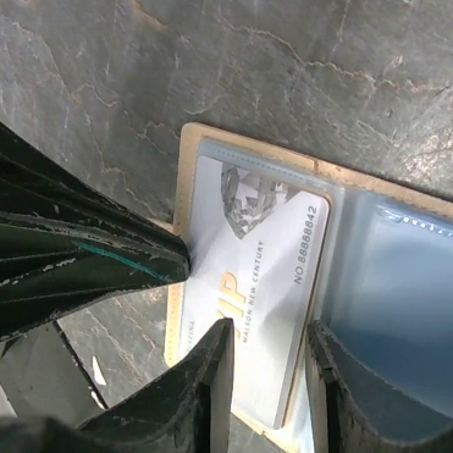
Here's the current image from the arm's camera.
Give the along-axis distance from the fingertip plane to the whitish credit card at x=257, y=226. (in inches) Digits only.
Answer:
1.2
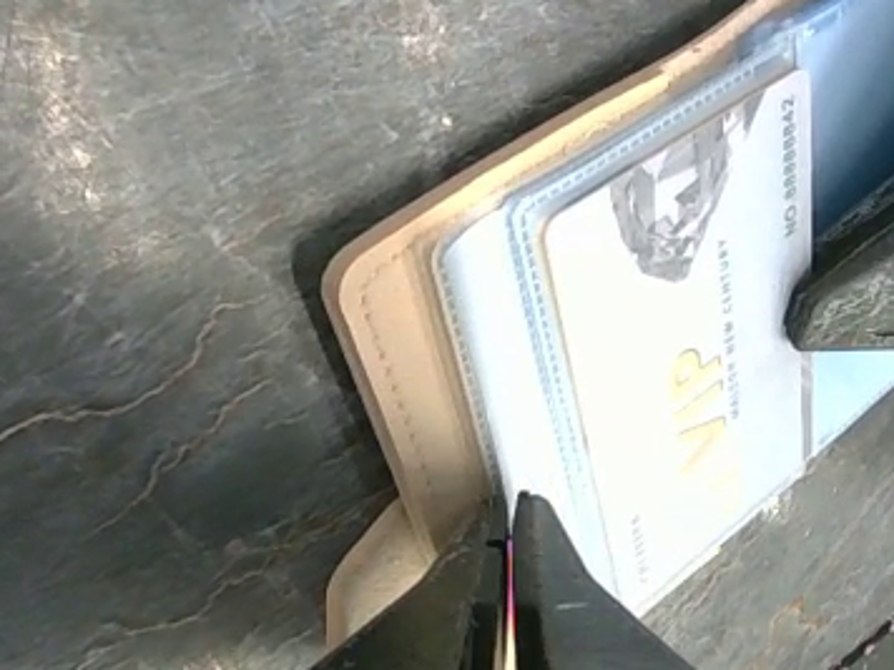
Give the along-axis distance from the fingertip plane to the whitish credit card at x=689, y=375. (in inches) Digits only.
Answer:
1.2
